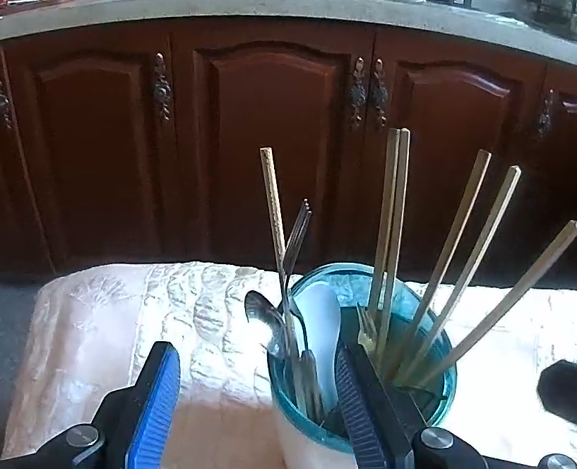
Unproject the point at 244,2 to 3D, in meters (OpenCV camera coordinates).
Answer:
(-0.075, -0.436, 0.734)

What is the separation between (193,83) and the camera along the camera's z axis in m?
0.816

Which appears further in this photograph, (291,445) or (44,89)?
(44,89)

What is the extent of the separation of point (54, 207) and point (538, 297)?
0.992 metres

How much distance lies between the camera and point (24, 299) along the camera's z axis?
1.115 m

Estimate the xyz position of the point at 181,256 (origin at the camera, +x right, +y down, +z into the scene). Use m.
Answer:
(-0.244, 0.049, 0.977)

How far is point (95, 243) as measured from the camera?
3.210ft

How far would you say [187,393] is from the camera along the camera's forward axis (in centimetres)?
33.9

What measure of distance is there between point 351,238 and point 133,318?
66.2cm

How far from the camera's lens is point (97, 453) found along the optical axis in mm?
72

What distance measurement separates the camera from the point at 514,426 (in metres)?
0.349

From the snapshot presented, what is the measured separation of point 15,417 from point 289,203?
0.705m

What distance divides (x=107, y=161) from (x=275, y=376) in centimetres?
78.3

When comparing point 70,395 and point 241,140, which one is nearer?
point 70,395

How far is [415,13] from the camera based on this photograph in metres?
0.741

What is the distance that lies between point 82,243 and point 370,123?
0.723m

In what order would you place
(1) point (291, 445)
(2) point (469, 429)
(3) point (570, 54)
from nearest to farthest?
(1) point (291, 445) < (2) point (469, 429) < (3) point (570, 54)

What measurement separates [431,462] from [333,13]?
81.9cm

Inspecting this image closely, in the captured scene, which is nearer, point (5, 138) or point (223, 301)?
point (223, 301)

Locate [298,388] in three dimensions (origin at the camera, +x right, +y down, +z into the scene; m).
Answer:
(0.007, 0.092, 0.250)

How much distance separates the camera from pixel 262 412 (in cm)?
33.9

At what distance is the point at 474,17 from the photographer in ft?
2.427

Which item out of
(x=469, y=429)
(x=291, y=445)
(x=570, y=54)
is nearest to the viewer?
(x=291, y=445)
